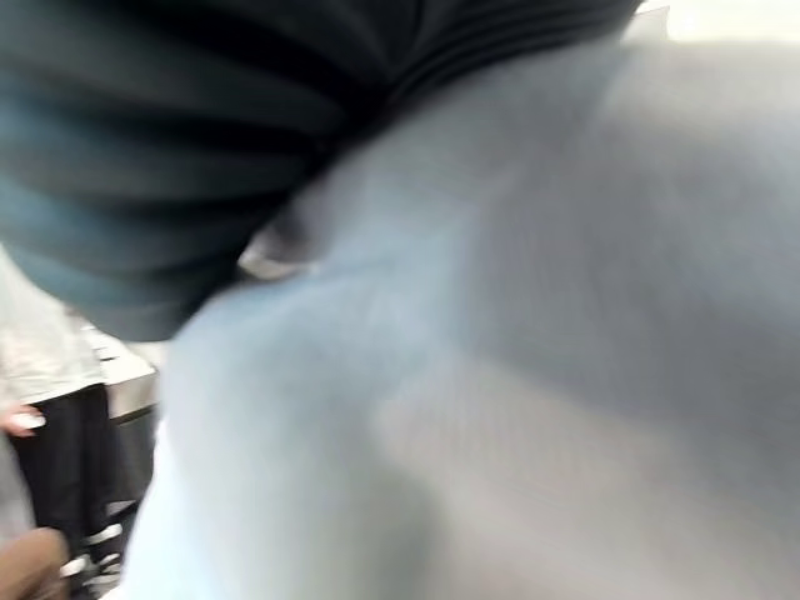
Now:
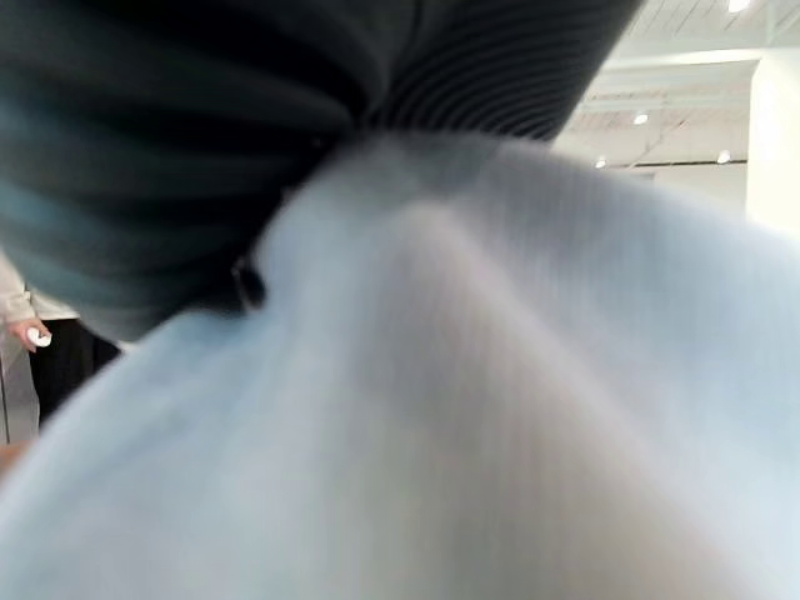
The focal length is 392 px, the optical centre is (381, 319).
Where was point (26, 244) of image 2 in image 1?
on the gripper
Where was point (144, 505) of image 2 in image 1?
out of view
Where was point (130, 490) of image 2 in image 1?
out of view
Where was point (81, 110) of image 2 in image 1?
on the gripper
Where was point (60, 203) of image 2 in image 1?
on the gripper
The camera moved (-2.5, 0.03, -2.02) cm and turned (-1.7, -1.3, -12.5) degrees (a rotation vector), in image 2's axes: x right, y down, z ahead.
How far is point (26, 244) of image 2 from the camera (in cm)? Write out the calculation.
In image 1: it moves with the camera, so can't triangulate
Estimated depth ≈ 6.7 cm
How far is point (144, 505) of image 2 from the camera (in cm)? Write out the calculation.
In image 1: out of view, so can't triangulate
Estimated depth ≈ 6.3 cm
